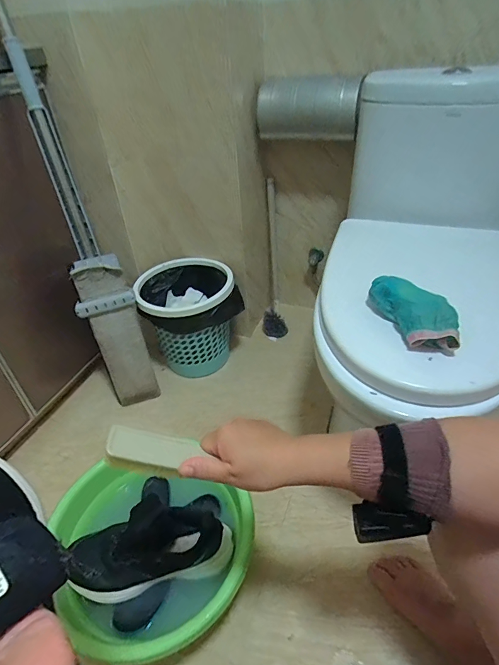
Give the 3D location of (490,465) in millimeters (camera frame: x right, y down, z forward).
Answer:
(198, 110, 313)

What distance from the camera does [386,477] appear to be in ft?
1.13

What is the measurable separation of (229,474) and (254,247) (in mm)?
832

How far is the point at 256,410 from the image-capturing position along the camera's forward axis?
1006mm

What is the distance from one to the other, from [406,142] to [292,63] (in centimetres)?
43.2

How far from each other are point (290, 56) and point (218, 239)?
527 mm

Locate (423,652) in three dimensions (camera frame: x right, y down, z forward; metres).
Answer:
(0.276, 0.509, 0.606)

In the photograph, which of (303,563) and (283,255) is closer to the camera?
(303,563)

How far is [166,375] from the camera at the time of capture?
3.689 ft

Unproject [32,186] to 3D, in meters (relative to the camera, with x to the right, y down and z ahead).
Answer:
(-0.467, -0.315, 0.819)

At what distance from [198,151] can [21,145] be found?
37.4cm

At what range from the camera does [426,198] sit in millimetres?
1111

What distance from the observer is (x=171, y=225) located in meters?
1.02

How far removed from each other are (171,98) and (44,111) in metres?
0.26

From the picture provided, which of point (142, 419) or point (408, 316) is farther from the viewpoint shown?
point (142, 419)

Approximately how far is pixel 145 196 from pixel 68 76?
282 mm

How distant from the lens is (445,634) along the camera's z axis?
1.953 feet

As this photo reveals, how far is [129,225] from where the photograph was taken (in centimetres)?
100.3

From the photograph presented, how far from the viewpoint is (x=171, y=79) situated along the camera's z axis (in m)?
0.83

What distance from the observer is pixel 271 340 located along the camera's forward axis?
3.971 feet

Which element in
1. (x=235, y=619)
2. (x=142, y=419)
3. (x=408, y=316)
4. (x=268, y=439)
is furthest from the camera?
(x=142, y=419)

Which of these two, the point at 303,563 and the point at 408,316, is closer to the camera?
the point at 408,316

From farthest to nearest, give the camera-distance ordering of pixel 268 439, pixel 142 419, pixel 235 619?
1. pixel 142 419
2. pixel 235 619
3. pixel 268 439
